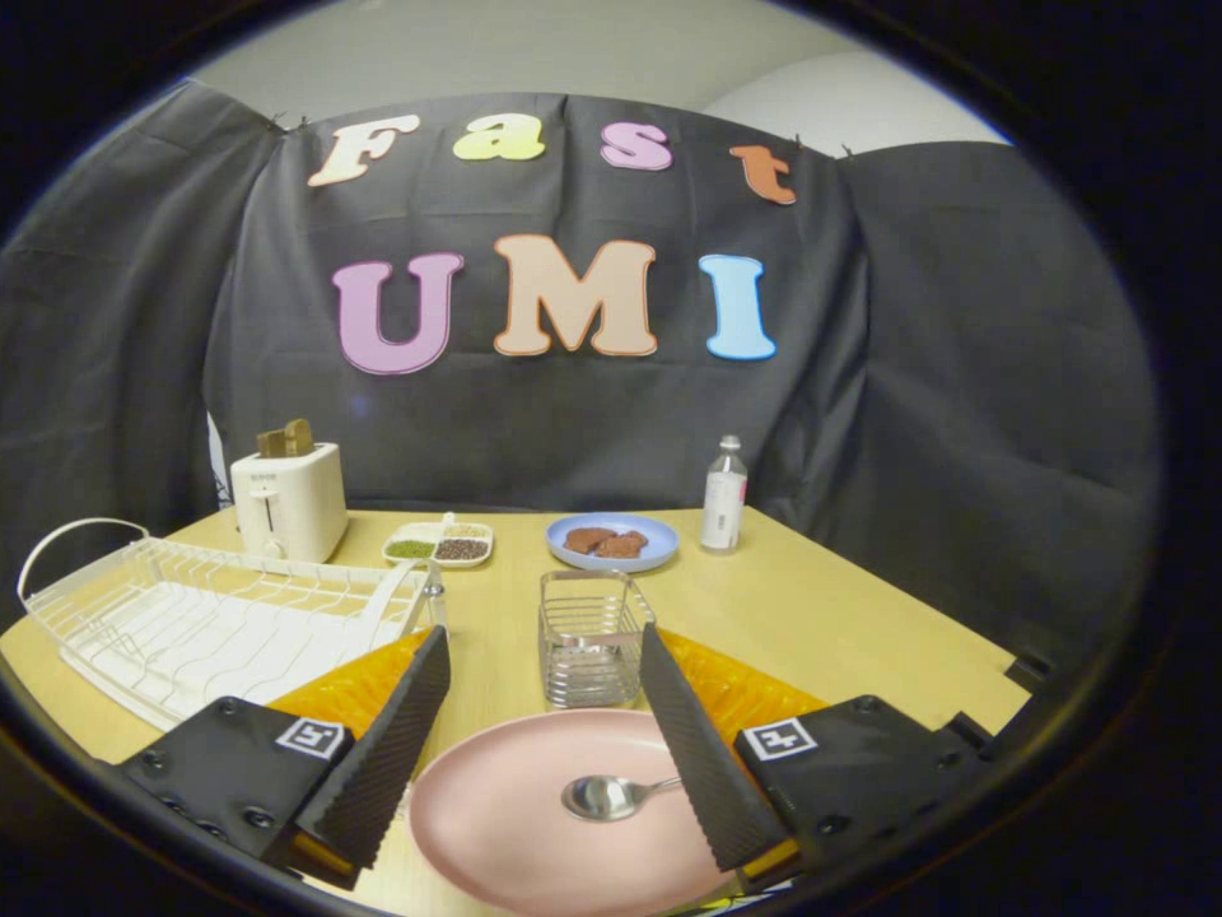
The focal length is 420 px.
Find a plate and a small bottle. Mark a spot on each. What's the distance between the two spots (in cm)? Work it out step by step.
Plate: at (611, 520), depth ~ 71.1 cm
Small bottle: at (724, 482), depth ~ 59.5 cm
Difference across the image ~ 17.8 cm
Depth difference = 71.1 - 59.5 = 11.6 cm
Distance = sqrt(difference across the image**2 + depth difference**2) = sqrt(17.8**2 + 11.6**2) = 21.2 cm
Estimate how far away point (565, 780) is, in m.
0.190
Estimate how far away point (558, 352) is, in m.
0.856
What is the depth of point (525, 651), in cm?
35.3
